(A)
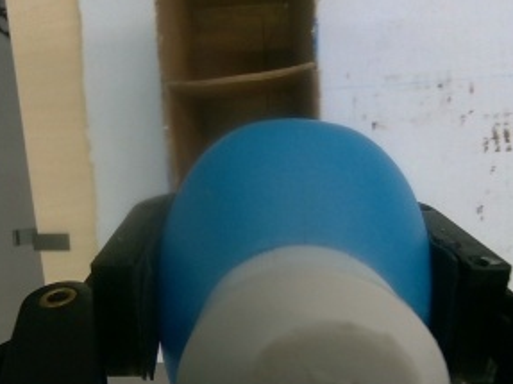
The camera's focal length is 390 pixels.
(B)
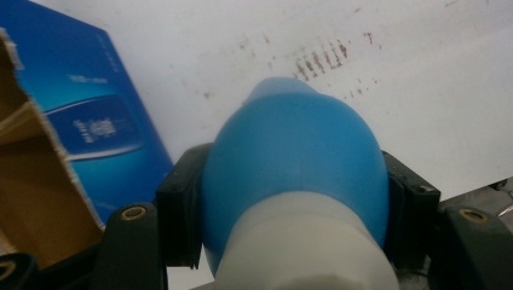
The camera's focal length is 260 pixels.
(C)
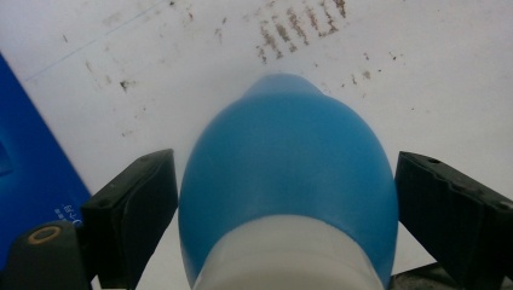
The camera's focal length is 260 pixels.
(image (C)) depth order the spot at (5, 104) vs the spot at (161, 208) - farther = the spot at (5, 104)
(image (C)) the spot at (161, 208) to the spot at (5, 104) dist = 210 millimetres
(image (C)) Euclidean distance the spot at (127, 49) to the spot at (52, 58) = 66 millimetres
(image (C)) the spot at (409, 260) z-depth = 240 millimetres
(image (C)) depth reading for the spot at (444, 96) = 201 millimetres
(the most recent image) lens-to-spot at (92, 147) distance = 235 millimetres
